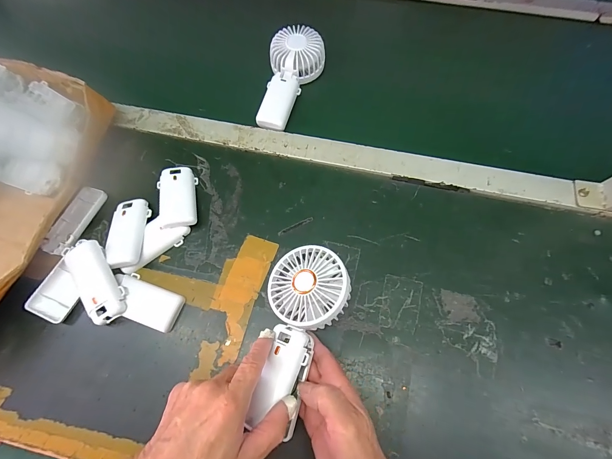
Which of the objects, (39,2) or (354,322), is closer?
(354,322)

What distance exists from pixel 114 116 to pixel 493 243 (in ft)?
1.840

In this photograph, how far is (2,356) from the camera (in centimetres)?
32.9

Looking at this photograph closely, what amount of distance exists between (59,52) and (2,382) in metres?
0.858

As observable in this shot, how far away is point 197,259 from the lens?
37.2cm

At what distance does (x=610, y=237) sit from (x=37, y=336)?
2.328ft

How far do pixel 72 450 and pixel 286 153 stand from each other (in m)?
0.416

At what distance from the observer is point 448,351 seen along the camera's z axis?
0.330m

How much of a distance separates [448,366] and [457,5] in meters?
0.642

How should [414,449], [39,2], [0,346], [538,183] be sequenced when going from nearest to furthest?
[414,449] → [0,346] → [538,183] → [39,2]

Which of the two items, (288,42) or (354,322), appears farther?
(288,42)

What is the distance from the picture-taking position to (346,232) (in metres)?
0.389

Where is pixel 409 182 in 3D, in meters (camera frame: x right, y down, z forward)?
(0.145, -0.066, 0.412)

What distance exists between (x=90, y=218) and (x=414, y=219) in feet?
1.394

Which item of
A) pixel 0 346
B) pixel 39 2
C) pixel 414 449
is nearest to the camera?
pixel 414 449

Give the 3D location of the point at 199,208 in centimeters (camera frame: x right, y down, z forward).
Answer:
(-14.5, -2.8, 39.6)

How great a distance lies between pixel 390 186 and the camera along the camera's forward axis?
0.412m

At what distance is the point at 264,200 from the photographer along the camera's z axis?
40.5 centimetres

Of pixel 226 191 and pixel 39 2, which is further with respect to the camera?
pixel 39 2

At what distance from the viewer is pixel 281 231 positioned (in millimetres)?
388

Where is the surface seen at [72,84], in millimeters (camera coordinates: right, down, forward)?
(-312, -193, 390)

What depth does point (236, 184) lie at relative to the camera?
0.414 metres

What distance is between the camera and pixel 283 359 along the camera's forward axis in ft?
0.922
